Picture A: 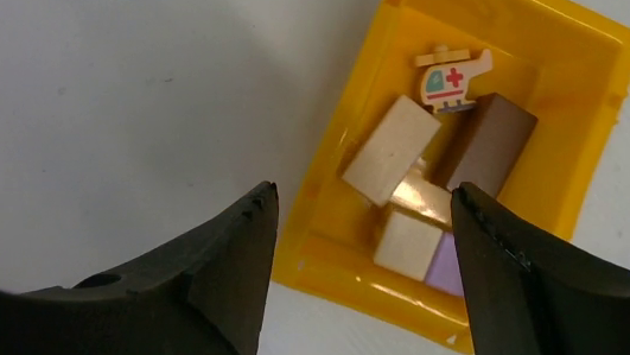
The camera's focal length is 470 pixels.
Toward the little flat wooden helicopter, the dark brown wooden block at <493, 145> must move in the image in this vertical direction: up.
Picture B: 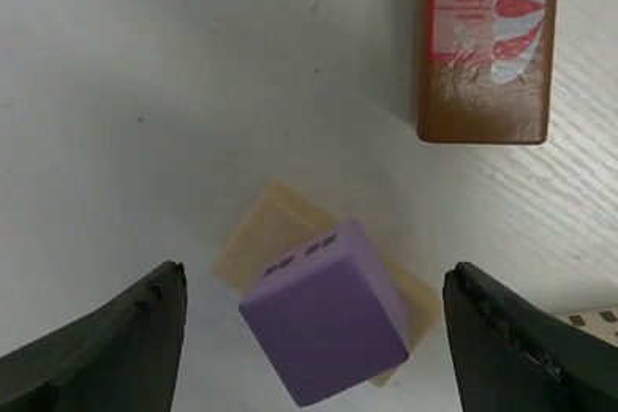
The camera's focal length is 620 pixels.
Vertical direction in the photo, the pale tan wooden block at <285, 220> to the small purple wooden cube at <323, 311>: down.
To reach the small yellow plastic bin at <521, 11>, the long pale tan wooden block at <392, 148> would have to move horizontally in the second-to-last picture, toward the right.
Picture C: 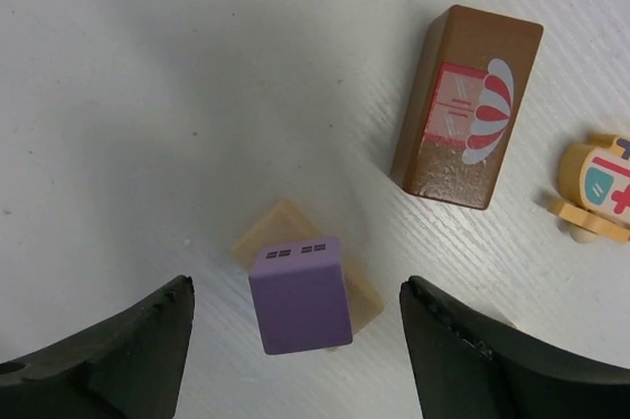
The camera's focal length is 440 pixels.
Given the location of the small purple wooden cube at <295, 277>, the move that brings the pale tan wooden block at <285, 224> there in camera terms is 0.4 cm right, 1.6 cm down and 2.6 cm back.
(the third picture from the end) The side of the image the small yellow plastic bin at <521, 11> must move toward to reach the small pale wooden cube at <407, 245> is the left.
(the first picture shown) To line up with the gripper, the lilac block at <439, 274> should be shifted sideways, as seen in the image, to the left.
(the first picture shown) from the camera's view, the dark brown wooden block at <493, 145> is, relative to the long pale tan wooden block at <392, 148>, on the right.
